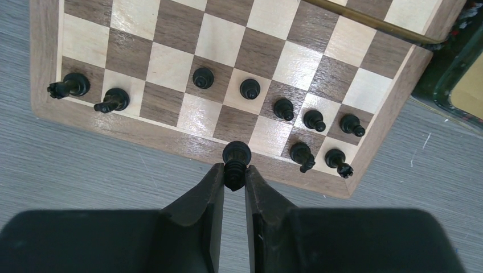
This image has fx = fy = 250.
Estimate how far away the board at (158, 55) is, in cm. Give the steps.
True size: about 28.5 cm
Edge pixels: (30, 21), (394, 119)
Apparent size = sqrt((394 - 30)^2 + (119 - 21)^2) = 377 px
Depth = focal length * true size / apparent size = 250 * 28.5 / 377 = 18.9 cm
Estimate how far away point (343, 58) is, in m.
0.185
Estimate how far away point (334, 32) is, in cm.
17.8
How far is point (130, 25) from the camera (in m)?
0.172
